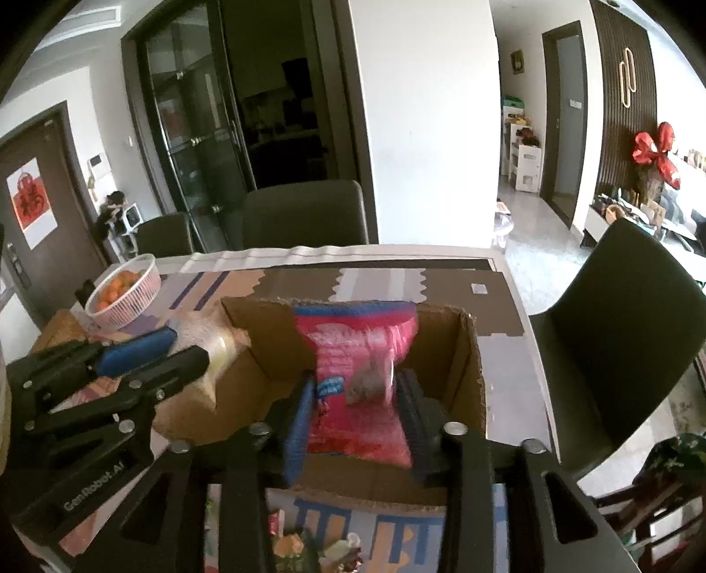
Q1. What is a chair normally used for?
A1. A chair is normally used for sitting.

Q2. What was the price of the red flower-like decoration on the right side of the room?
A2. The price of the decoration cannot be determined from the photo.

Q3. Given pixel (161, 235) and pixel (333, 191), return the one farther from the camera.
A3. pixel (161, 235)

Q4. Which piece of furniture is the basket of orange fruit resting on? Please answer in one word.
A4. Table

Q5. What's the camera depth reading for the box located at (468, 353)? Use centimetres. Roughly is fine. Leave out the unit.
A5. 18

